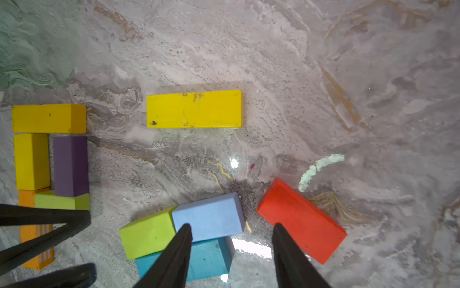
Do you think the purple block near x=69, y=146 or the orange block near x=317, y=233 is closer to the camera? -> That would be the orange block.
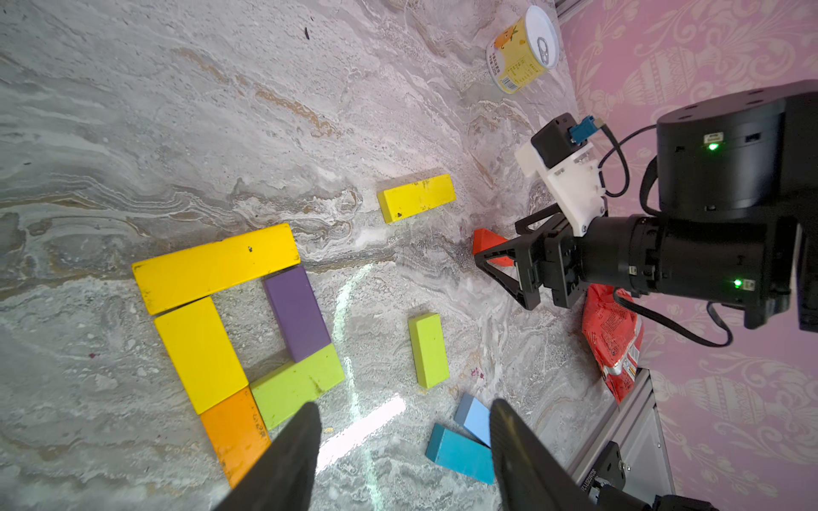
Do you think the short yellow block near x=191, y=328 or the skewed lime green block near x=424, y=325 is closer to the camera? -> That would be the short yellow block.
